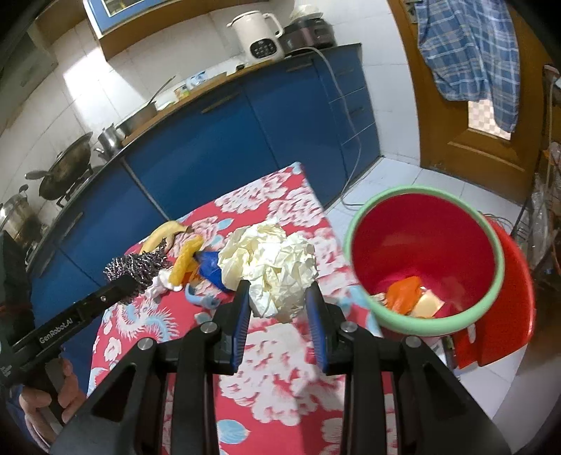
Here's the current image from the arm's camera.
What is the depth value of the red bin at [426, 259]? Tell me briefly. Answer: It's about 0.381 m away.
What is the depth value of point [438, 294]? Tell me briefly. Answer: Around 0.372 m.
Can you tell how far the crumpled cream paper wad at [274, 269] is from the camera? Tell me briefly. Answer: Roughly 0.115 m.
